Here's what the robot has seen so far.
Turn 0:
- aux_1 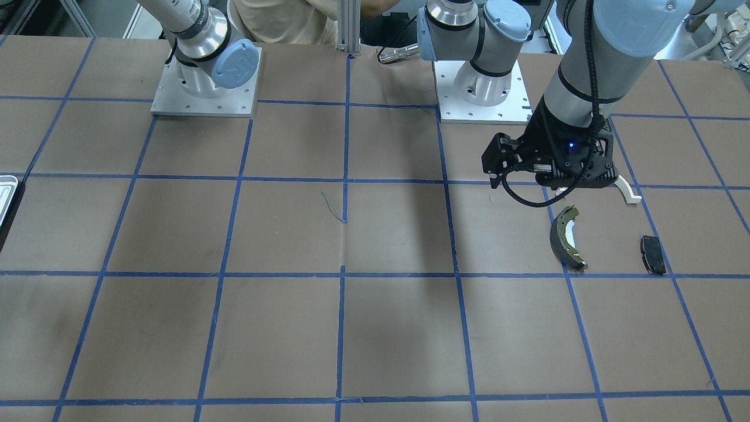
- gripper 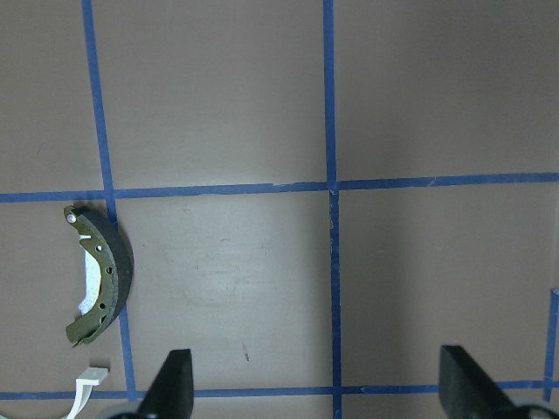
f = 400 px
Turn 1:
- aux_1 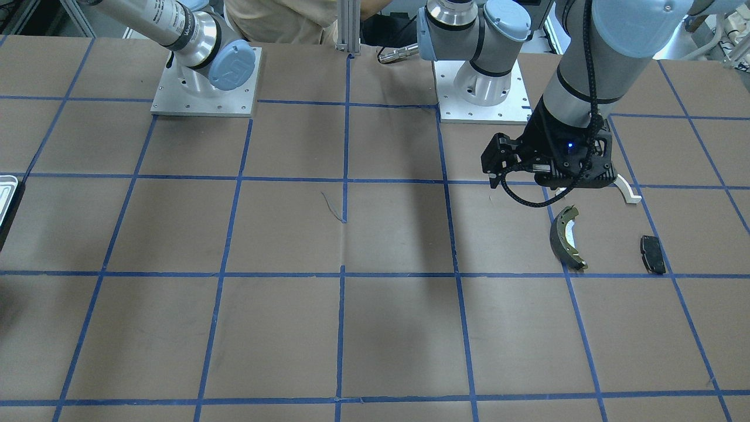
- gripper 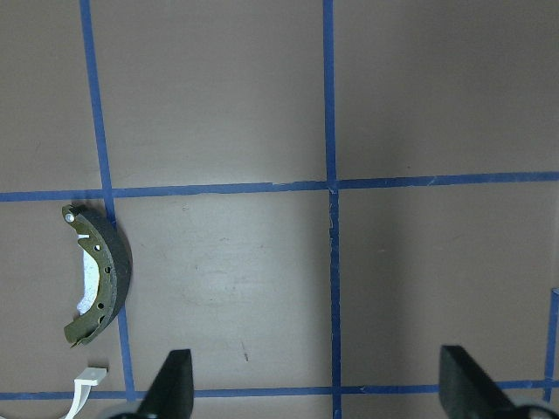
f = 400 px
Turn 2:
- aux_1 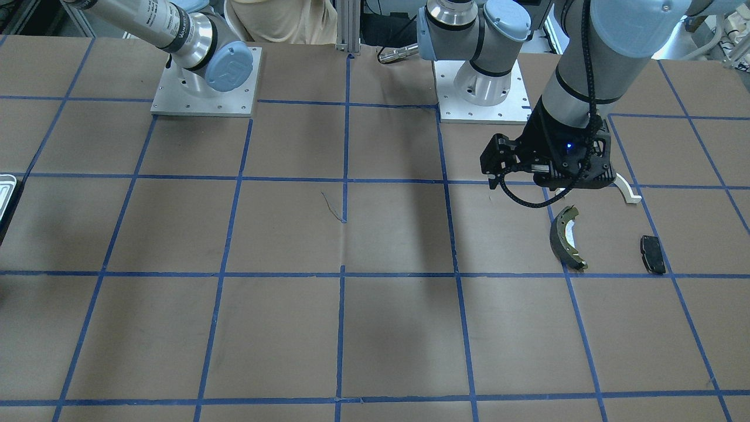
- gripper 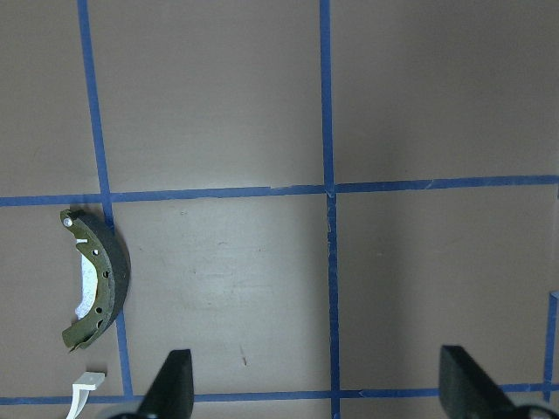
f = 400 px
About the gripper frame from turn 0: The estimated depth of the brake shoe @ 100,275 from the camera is 43 centimeters.
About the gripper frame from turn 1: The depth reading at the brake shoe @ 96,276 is 44 centimeters.
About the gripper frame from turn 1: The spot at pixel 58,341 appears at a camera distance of 46 centimeters.
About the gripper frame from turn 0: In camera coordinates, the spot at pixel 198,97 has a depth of 41 centimeters.
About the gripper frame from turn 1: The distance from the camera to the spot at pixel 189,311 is 45 centimeters.
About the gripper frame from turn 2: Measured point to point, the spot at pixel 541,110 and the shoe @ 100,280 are 49 centimeters apart.
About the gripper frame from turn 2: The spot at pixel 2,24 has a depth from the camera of 40 centimeters.
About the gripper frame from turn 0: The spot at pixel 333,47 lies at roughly 40 centimeters from the camera.
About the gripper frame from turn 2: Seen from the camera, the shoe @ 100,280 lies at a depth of 43 centimeters.
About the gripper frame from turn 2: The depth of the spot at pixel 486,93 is 40 centimeters.
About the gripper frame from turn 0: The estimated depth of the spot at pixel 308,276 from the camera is 44 centimeters.
